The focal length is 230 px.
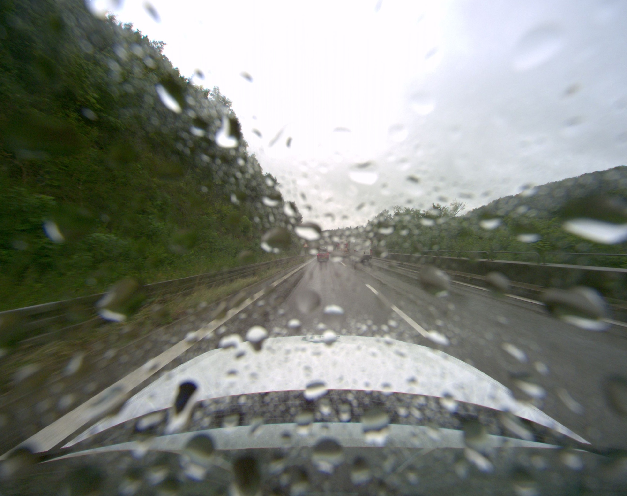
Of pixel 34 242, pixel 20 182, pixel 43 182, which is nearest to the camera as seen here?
pixel 34 242

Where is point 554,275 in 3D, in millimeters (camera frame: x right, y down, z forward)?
(7529, 922, 7477)

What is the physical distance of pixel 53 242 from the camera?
606 centimetres

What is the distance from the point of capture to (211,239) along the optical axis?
15619 millimetres

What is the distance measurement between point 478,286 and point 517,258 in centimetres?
402

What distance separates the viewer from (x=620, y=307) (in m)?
5.28

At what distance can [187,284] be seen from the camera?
6.18 m

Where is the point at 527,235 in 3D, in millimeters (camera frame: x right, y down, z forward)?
(12302, -661, 13761)

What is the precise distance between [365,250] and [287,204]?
131ft

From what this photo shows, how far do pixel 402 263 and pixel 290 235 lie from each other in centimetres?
4282

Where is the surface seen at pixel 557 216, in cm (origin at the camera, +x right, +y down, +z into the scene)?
(1384, -169, 1357)

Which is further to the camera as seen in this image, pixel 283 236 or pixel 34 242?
pixel 283 236

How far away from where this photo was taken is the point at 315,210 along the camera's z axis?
161ft

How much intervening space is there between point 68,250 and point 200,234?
8820mm

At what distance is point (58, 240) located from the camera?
5956 millimetres

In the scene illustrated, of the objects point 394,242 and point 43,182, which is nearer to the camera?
point 43,182

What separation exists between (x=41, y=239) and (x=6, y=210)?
1.50 m

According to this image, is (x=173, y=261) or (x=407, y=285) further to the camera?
(x=173, y=261)

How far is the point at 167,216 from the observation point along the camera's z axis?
13.1 m

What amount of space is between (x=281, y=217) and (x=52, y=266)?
5446 centimetres

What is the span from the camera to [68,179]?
29.1ft

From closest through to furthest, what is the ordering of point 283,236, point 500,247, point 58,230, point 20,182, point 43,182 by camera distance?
point 58,230 < point 20,182 < point 43,182 < point 500,247 < point 283,236

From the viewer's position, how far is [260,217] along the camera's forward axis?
4280 centimetres
